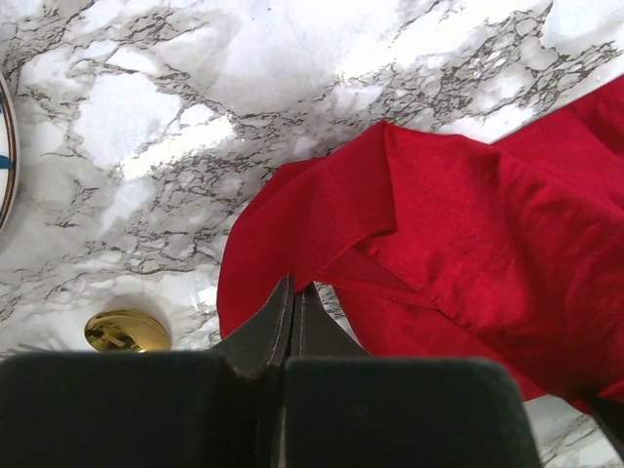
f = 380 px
<question>So how far away from us is point 352,402 in this picture?</question>
<answer>approx. 3.1 centimeters</answer>
<question>point 445,379 further from lens than point 13,141
Write 1 for yes and 0 for no.</question>
<answer>0</answer>
<question>Which one is more distant from the lens: point 401,184 or point 276,328?</question>
<answer>point 401,184</answer>
<question>Guess how far point 139,342 is from the lens.</question>
<answer>approx. 21.9 centimeters</answer>
<question>does the camera sit more than 60 centimeters from point 536,384
Write 1 for yes and 0 for no.</question>
<answer>0</answer>
<question>How distant is point 352,402 from point 445,379?</question>
<answer>approx. 0.8 centimeters</answer>
